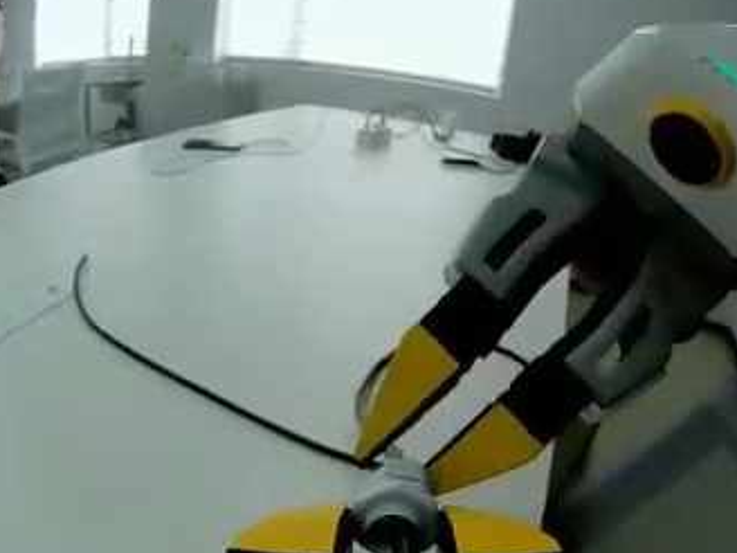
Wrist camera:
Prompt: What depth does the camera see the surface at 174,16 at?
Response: 271.7 centimeters

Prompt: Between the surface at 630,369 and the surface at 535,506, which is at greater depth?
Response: The surface at 535,506

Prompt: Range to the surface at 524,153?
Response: 148.9 centimeters

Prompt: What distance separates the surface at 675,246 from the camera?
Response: 13.9 centimeters

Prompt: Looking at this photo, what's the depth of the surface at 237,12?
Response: 255.7 centimeters

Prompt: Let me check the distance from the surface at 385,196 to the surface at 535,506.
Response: 75.3 centimeters

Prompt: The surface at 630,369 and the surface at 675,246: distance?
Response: 4.6 centimeters

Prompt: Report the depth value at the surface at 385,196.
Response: 98.7 centimeters

